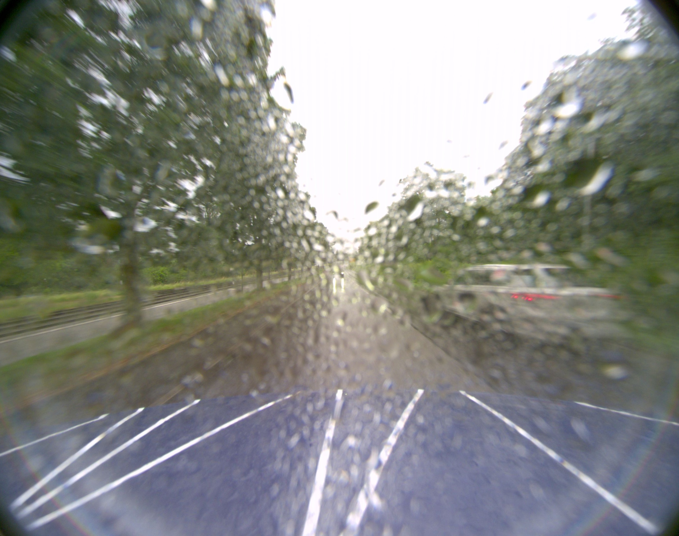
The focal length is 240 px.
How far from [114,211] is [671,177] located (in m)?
16.0

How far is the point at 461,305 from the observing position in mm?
5600

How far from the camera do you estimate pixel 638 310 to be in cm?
265

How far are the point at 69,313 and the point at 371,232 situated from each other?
6625 centimetres

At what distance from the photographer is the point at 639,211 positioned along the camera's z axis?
47.2 ft

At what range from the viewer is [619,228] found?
461 inches

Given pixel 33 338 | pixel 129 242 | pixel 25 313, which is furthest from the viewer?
pixel 25 313

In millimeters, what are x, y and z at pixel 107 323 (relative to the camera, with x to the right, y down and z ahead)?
(-13437, 3048, 13739)

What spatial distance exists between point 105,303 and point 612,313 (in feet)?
99.0

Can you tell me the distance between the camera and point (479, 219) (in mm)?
20710

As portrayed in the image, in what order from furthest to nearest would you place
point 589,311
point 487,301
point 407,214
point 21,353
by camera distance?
point 407,214 → point 21,353 → point 487,301 → point 589,311

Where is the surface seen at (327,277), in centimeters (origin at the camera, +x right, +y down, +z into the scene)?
(-216, 111, 3714)

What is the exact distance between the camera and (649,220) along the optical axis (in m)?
10.9

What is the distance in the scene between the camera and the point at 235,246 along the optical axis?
559 inches

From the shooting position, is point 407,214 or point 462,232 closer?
point 462,232

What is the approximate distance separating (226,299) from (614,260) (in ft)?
77.5

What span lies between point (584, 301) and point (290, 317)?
24.3 ft

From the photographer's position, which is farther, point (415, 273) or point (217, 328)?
point (415, 273)

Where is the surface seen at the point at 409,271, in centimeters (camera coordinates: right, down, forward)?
(638, 6, 2221)

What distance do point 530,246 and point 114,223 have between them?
2365 centimetres

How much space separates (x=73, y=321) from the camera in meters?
15.4

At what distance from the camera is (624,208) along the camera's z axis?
13383 mm

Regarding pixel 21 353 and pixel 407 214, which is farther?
pixel 407 214
